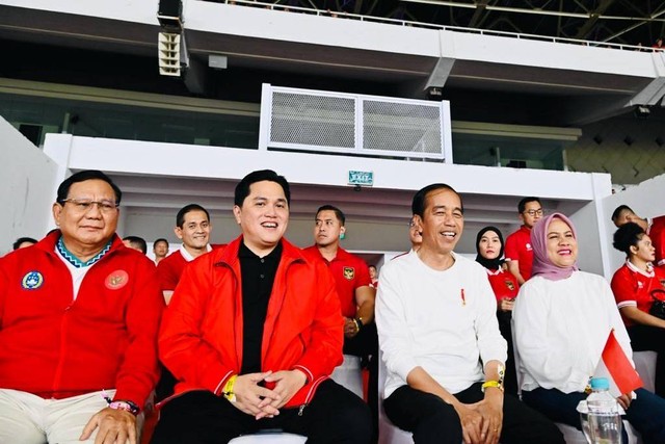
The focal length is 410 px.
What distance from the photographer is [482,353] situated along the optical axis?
1.49 metres

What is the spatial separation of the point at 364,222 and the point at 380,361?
561cm

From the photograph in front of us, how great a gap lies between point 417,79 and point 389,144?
256 cm

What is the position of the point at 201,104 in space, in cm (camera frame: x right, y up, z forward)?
(-243, 217, 750)

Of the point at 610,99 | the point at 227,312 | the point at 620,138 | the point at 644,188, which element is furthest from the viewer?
the point at 620,138

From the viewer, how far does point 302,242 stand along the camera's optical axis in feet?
22.6

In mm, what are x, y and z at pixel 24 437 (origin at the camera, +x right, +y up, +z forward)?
(-860, -601, 1134)

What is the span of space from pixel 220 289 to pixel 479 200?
5.77 meters

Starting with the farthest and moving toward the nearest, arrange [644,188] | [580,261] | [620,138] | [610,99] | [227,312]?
[620,138] → [610,99] → [580,261] → [644,188] → [227,312]

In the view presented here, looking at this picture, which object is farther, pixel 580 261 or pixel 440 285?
pixel 580 261

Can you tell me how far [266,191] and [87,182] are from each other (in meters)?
0.62

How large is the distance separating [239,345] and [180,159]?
469 cm

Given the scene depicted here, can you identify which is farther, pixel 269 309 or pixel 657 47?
pixel 657 47

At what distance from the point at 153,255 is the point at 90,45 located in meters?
4.08

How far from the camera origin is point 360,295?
237 centimetres

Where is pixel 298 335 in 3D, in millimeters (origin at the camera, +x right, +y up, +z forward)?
(-115, -387, 1387)

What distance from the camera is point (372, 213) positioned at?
6828mm

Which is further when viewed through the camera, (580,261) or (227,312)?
(580,261)

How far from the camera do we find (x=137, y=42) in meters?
6.88

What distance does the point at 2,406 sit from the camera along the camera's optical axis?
116 cm

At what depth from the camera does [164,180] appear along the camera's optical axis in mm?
5793

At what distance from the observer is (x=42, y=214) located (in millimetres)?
4605

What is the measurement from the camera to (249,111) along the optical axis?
25.4ft
